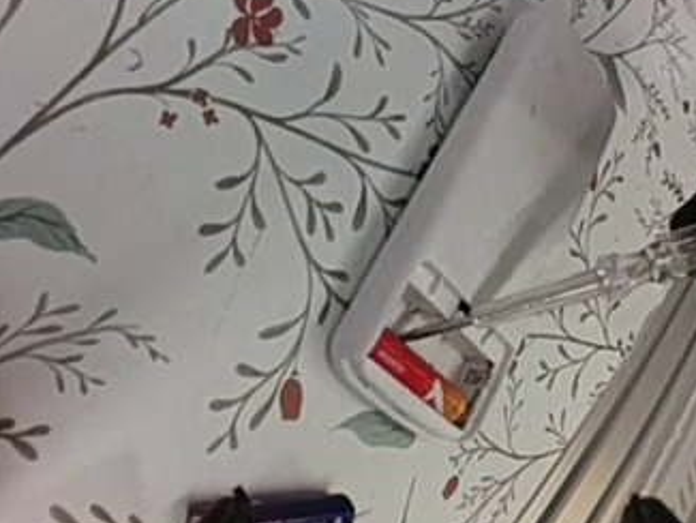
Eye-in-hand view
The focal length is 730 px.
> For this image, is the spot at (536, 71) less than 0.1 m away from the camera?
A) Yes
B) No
B)
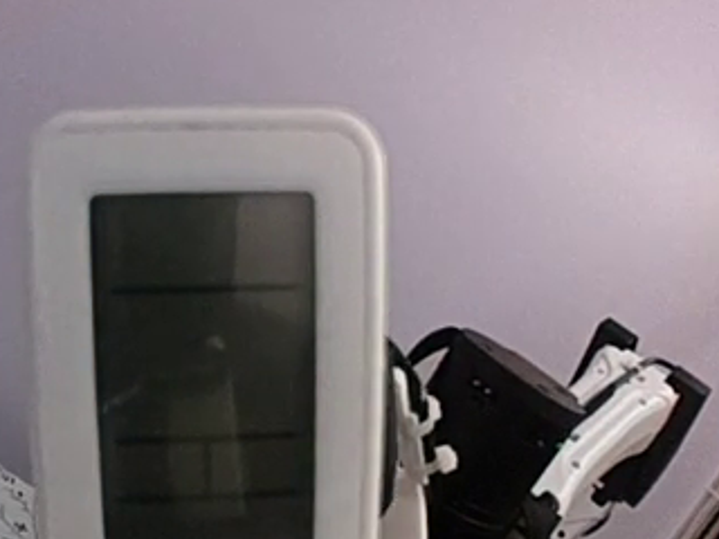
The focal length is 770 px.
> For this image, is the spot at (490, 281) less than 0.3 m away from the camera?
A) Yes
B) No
B)
